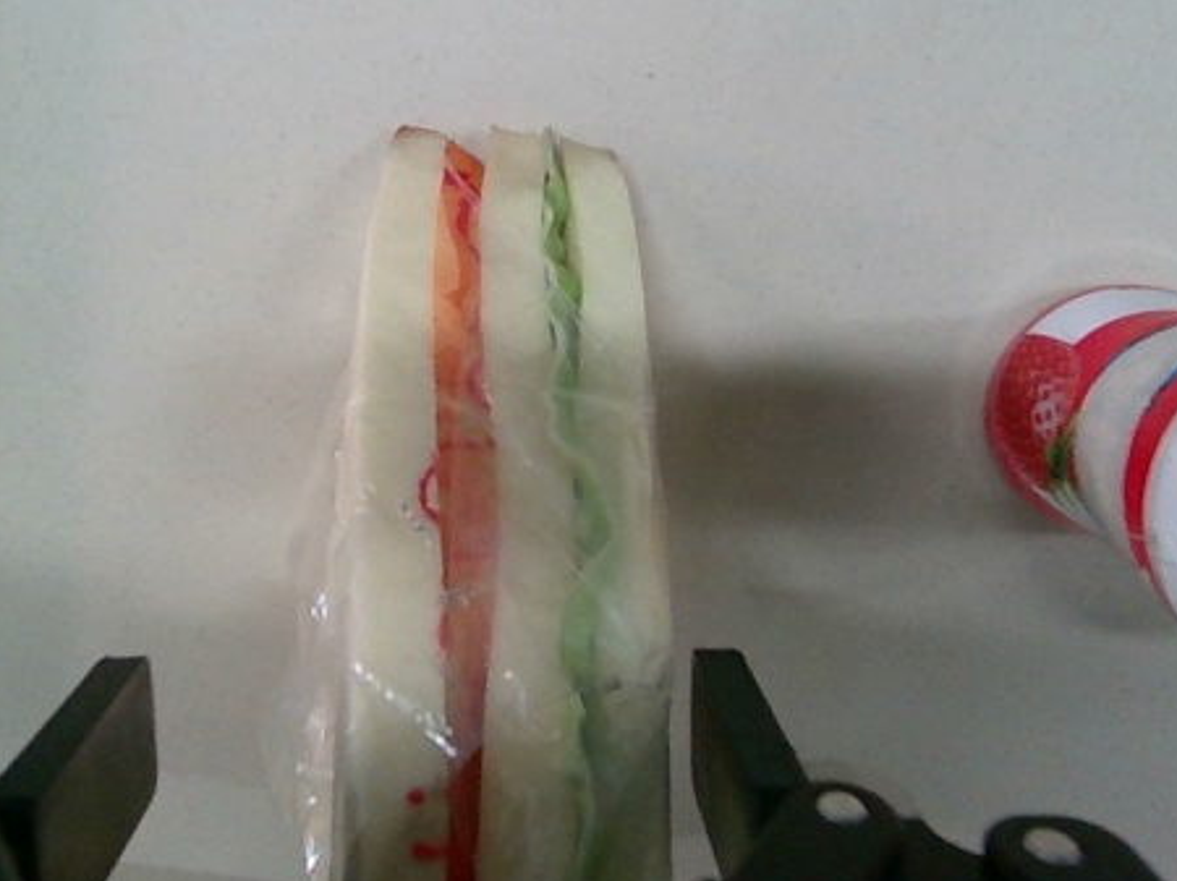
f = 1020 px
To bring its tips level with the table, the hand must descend 2 inches.
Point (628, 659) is 3 inches above the table.
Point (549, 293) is 2 inches above the table.
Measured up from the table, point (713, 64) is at 0 inches.
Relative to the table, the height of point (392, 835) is 4 inches.
